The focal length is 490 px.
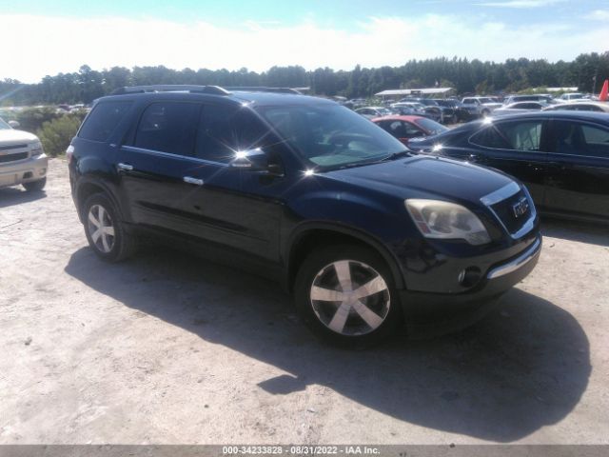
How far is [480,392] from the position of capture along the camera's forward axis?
9.71 ft

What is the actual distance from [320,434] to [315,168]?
1798 millimetres

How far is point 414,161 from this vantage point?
157 inches

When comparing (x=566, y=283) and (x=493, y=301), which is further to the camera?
(x=566, y=283)

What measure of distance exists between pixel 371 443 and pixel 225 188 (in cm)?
219

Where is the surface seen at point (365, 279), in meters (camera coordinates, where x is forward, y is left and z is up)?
(3.26, -0.40, -0.34)

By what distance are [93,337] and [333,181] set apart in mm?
2185

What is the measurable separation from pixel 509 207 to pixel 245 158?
76.6 inches

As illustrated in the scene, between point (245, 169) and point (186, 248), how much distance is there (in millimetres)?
1089

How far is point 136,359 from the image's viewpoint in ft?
11.3

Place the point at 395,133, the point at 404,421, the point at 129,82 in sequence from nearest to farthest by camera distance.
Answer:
the point at 404,421, the point at 395,133, the point at 129,82

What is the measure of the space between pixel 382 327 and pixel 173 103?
2802 millimetres

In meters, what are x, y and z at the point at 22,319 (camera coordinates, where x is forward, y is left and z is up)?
(4.12, 2.36, -0.76)

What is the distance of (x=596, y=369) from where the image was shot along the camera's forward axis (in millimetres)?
3156

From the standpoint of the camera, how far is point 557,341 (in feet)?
11.5

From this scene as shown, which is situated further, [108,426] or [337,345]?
[337,345]

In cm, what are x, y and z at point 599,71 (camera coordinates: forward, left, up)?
(7988, -4760, 2530)

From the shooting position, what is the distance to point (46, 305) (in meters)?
4.40

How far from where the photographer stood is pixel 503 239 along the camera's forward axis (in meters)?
3.20

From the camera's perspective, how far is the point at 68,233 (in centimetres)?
663

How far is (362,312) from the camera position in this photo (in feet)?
10.8

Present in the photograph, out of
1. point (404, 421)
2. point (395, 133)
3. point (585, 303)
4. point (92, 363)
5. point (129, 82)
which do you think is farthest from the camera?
point (129, 82)

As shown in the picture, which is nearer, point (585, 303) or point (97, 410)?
point (97, 410)
